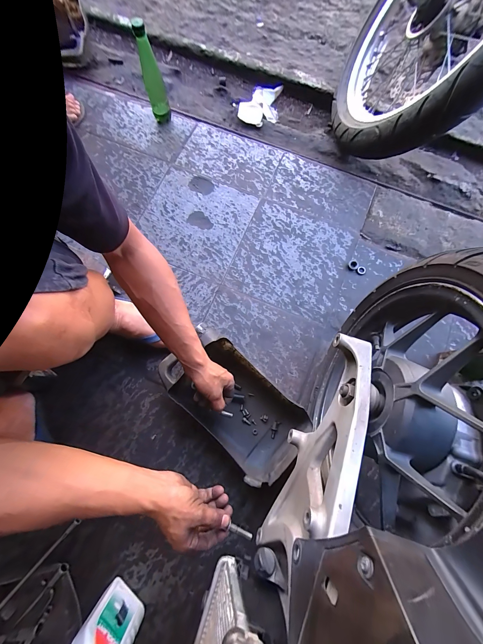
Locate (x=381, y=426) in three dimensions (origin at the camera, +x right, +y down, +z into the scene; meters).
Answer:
(0.189, 0.141, 0.337)

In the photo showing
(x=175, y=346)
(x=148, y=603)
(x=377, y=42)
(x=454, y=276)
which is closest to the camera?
(x=454, y=276)

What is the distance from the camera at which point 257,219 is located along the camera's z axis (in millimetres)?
711

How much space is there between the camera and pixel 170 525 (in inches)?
13.78

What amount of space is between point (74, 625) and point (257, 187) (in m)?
1.069

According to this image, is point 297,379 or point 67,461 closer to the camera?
point 67,461

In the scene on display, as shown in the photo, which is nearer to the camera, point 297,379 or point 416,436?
point 416,436

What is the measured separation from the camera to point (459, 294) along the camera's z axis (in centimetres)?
29.9

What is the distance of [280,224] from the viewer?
2.339 feet

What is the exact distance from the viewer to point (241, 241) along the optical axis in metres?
0.704

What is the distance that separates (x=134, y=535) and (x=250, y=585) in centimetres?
34.7

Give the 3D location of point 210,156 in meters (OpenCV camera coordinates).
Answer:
(-0.095, -0.503, 0.760)

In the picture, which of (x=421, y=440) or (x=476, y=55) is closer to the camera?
(x=421, y=440)

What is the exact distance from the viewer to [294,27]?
3.152ft

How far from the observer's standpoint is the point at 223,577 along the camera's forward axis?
14.05 inches

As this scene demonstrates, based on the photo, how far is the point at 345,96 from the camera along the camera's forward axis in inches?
31.90

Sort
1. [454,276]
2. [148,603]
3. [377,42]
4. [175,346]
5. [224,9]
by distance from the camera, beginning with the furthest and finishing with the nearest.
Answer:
1. [224,9]
2. [377,42]
3. [148,603]
4. [175,346]
5. [454,276]

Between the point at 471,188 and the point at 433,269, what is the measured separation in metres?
0.716

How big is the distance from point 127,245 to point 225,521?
1.484 ft

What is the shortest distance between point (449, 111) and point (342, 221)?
28.5 cm

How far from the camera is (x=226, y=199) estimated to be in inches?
28.56

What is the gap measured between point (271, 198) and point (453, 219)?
53.3 cm

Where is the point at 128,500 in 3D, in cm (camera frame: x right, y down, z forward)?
(-15.3, 24.2, 33.8)
